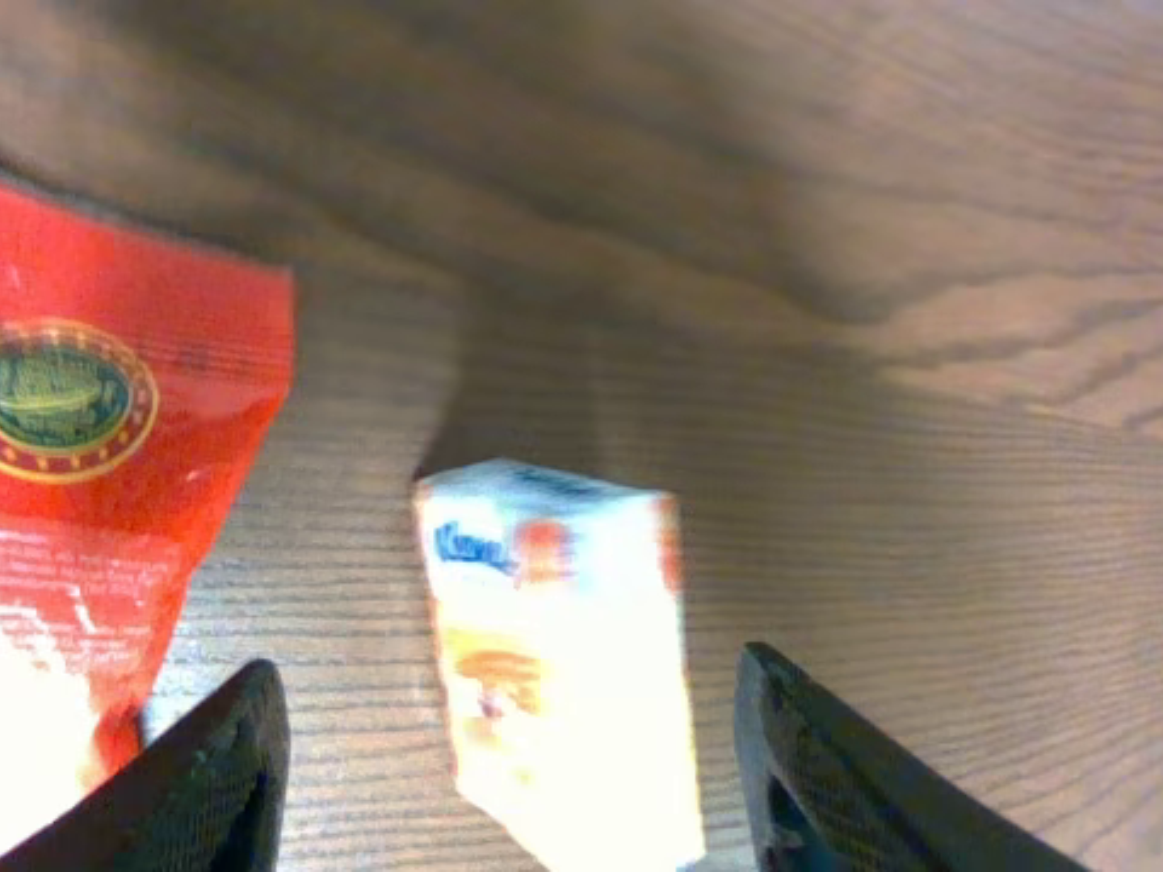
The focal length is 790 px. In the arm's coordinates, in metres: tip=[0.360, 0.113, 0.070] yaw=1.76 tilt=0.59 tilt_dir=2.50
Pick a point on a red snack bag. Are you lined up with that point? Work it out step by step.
Red snack bag: at (8, 362)
Spot straight below the gripper: (326, 582)
Offset right in the picture: about -0.055 m
Offset up in the picture: about 0.044 m
Picture right, in the arm's axes = (cos(yaw), sin(yaw)) = (cos(1.76), sin(1.76)) = (-0.188, 0.982)
Picture up, in the arm's axes = (-sin(yaw), cos(yaw)) = (-0.982, -0.188)
Move = offset right * picture right + offset up * picture up = -0.055 * (-0.188, 0.982) + 0.044 * (-0.982, -0.188) = (-0.033, -0.062) m
Target = tip + move = (0.360, 0.113) + (-0.033, -0.062) = (0.327, 0.051) m
Length of the move = sqrt((-0.033)^2 + (-0.062)^2) = 0.070 m
Lined up (within 0.02 m)? 0.070 >= 0.02, so no
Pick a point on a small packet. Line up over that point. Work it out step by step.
Small packet: at (546, 543)
Spot straight below the gripper: (326, 582)
Offset right in the picture: about 0.023 m
Offset up in the picture: about 0.015 m
Picture right, in the arm's axes = (cos(yaw), sin(yaw)) = (cos(1.76), sin(1.76)) = (-0.188, 0.982)
Picture up, in the arm's axes = (-sin(yaw), cos(yaw)) = (-0.982, -0.188)
Move = offset right * picture right + offset up * picture up = 0.023 * (-0.188, 0.982) + 0.015 * (-0.982, -0.188) = (-0.019, 0.020) m
Target = tip + move = (0.360, 0.113) + (-0.019, 0.020) = (0.341, 0.133) m
Length of the move = sqrt((-0.019)^2 + 0.020^2) = 0.028 m
Lined up to begin with (within 0.02 m)? 0.028 >= 0.02, so no
